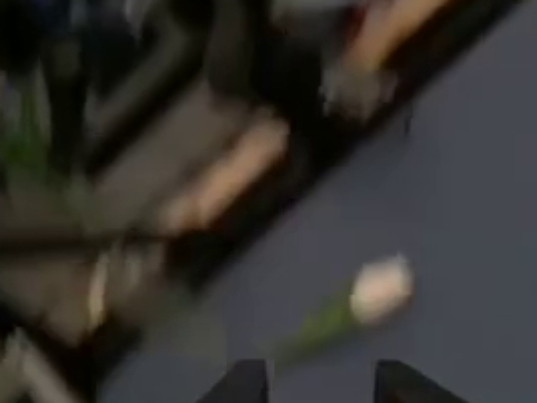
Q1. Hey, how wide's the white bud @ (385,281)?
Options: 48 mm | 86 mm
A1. 48 mm

